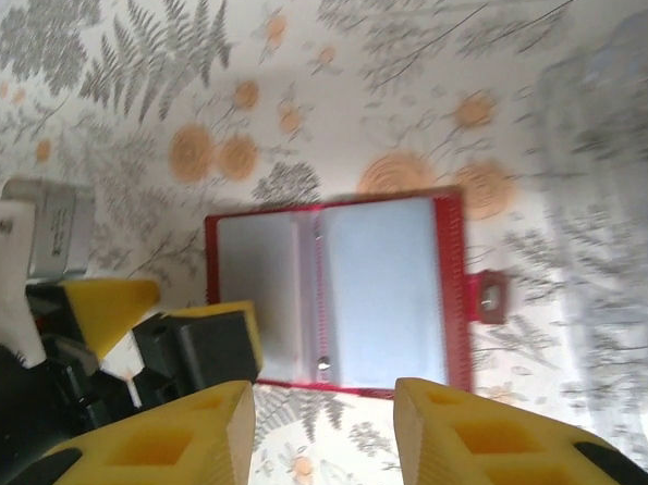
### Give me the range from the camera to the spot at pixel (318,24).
It's about 0.242m away.

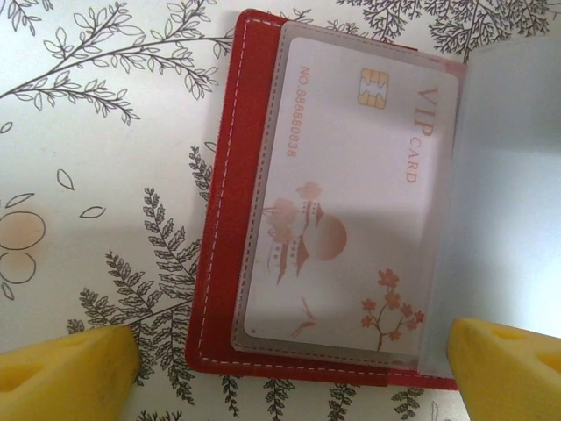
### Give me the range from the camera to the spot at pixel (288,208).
It's about 0.095m away.

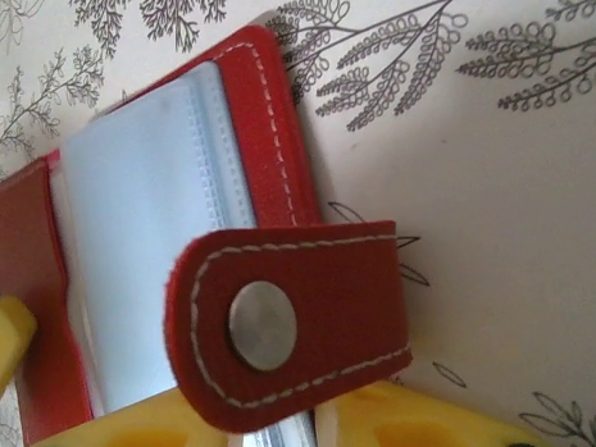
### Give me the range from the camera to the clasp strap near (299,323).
It's about 0.063m away.

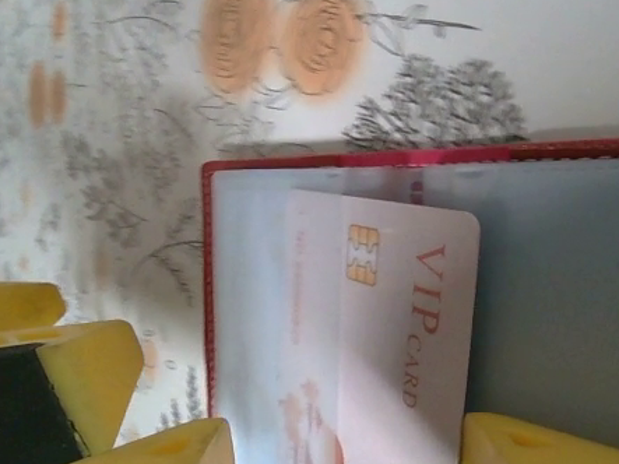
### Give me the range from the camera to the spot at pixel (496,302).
It's about 0.095m away.

